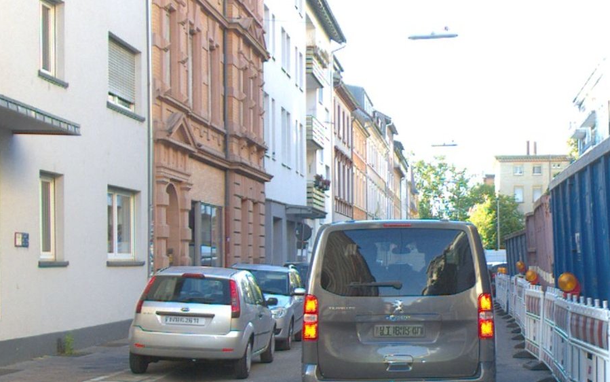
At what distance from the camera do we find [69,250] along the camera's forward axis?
19.4m

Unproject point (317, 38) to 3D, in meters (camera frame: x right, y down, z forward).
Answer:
(0.63, -6.86, 52.55)

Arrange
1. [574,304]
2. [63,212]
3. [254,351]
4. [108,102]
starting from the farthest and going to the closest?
[108,102], [63,212], [254,351], [574,304]

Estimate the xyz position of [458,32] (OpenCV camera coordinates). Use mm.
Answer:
(4142, -4075, 29580)

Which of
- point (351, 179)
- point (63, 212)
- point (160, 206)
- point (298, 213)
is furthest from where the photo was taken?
point (351, 179)

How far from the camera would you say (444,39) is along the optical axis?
1175 inches

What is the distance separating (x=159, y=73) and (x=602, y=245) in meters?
15.8

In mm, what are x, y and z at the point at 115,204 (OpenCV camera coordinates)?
(-3761, 267, 22581)

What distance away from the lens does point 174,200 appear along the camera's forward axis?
1035 inches

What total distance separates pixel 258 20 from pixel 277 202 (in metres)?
6.06

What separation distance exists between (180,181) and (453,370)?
1739cm

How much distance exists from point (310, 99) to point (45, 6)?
110 feet

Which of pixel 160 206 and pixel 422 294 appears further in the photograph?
pixel 160 206

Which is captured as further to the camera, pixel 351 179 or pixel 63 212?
pixel 351 179

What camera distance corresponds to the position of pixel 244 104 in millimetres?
33612

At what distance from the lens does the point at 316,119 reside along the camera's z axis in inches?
2056

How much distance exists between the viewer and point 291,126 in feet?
143

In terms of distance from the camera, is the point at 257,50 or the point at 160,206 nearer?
the point at 160,206

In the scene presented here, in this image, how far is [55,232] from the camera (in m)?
19.3

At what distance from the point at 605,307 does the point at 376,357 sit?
90.9 inches

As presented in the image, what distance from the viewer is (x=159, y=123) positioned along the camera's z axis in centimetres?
2448

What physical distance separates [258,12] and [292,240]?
9.64 m

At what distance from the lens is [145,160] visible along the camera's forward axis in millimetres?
23842
